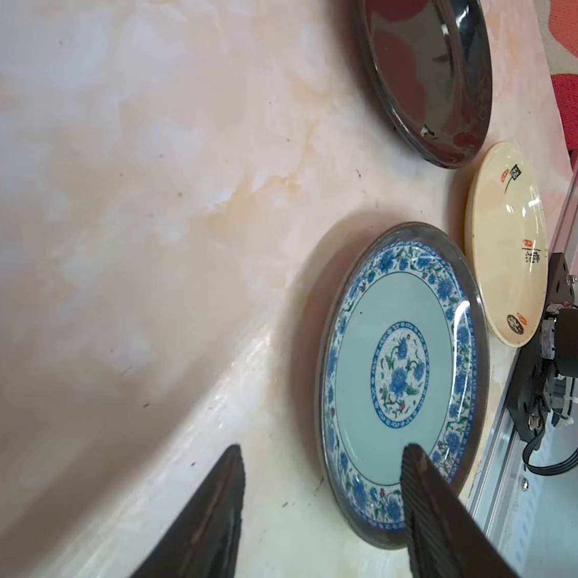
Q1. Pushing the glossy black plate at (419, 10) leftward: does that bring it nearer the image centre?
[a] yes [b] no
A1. [a] yes

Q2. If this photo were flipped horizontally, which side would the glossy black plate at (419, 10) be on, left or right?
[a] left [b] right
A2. [a] left

